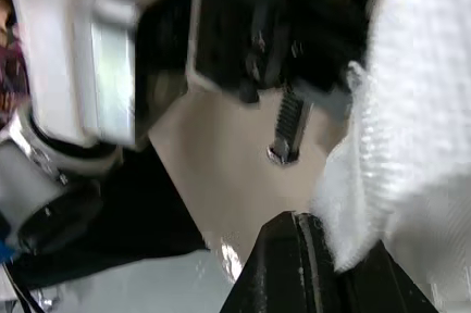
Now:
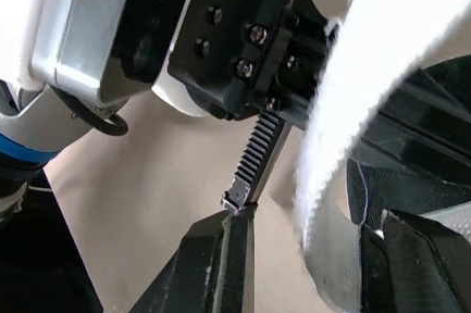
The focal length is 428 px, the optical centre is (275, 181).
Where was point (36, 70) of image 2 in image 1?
[88, 130]
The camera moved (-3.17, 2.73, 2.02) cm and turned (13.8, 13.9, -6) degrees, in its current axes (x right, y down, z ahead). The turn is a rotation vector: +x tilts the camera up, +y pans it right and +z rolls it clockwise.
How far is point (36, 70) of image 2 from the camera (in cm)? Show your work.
Match in image 1: (88, 130)
Lens distortion: small
Corrected for the turn = (88, 130) rotated by (-13.8, -13.9, 6) degrees = (-50, 206)
Parallax in y = 206 - 70 = 136 px
Pixels from centre = 206 - 181 = 25 px
Depth = (focal length * move down - pixels from centre * move ahead) / parallax = (428 * 2.73 - 25 * 2.02) / 136 = (1168.44 - 50.5) / 136 = 1117.94 / 136 = 8.2 cm
